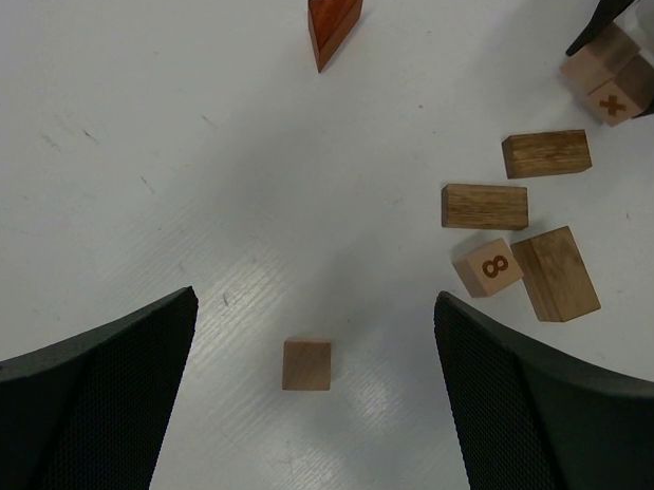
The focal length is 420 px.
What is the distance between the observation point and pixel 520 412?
0.08 m

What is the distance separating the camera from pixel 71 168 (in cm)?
29.8

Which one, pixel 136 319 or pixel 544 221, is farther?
pixel 544 221

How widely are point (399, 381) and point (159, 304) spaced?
20.4 centimetres

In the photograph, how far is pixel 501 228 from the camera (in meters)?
0.30

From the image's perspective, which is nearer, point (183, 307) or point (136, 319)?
point (136, 319)

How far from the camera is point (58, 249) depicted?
28.9cm

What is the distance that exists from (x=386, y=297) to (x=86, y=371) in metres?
0.23

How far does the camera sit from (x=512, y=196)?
0.970ft

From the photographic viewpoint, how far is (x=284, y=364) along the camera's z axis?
259 millimetres

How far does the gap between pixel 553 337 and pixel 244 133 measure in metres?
0.27

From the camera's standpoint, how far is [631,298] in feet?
0.99

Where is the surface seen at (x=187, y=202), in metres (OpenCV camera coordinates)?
(-0.100, -0.031, 0.298)

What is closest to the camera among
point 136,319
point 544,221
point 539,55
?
point 136,319

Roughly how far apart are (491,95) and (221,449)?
327mm

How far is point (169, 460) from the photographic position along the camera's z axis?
272 mm

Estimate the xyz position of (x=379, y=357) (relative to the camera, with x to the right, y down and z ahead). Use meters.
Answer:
(0.037, 0.079, 0.289)

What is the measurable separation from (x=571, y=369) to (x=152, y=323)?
103mm

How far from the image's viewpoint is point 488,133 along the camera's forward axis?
317 millimetres

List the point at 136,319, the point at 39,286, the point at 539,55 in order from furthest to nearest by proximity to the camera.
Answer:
the point at 539,55
the point at 39,286
the point at 136,319

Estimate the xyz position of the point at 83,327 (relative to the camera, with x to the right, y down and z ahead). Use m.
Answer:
(-0.167, 0.057, 0.282)

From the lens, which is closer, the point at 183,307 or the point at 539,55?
the point at 183,307

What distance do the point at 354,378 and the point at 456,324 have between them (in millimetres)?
179
